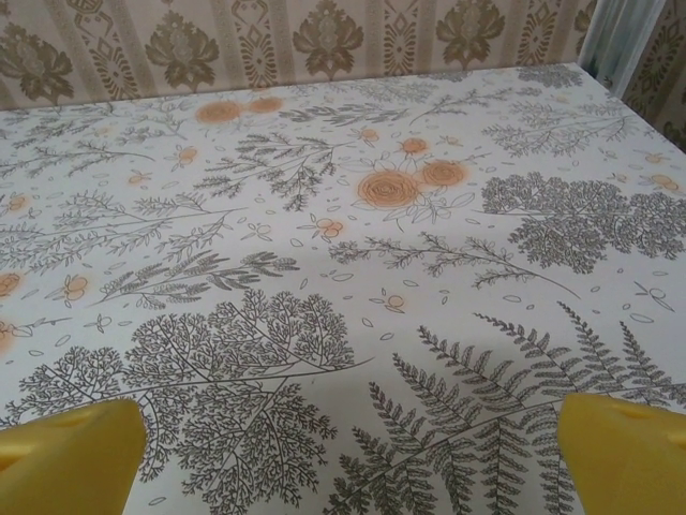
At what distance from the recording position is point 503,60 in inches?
16.61

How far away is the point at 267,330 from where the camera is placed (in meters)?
0.204

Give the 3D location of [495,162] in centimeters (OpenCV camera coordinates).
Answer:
(10.7, -6.7, 29.7)

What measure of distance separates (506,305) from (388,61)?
0.990 ft

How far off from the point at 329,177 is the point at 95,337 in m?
0.171

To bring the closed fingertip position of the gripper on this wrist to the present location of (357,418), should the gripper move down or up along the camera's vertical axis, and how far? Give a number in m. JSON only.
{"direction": "down", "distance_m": 0.031}

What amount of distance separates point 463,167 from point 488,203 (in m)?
0.040

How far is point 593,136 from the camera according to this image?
0.318 m

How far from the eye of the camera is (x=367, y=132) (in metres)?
0.332

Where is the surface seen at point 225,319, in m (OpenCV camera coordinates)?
(-0.060, 0.031, 0.210)

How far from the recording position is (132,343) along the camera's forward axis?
20.2cm

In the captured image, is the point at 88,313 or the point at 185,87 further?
the point at 185,87

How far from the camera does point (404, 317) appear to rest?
207 mm

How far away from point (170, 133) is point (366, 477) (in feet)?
0.995

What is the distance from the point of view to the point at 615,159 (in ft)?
0.971

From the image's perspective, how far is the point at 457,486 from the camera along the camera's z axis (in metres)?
0.153

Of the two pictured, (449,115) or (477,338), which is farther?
(449,115)

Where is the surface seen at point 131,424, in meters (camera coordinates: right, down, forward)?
(-0.046, 0.036, 0.090)

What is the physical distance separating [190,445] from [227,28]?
0.354 metres

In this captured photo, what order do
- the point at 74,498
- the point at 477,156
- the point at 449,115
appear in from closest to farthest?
the point at 74,498, the point at 477,156, the point at 449,115

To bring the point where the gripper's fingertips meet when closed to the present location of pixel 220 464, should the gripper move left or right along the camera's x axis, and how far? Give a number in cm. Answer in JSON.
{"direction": "left", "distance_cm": 5.0}

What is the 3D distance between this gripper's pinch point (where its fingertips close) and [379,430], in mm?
83

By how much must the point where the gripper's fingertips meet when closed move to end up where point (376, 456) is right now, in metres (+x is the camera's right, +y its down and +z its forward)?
(0.011, 0.042, 0.068)

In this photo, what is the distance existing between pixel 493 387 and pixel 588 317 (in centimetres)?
6.6

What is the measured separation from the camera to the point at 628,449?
72 mm

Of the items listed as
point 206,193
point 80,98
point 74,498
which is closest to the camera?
point 74,498

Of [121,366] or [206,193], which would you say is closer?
[121,366]
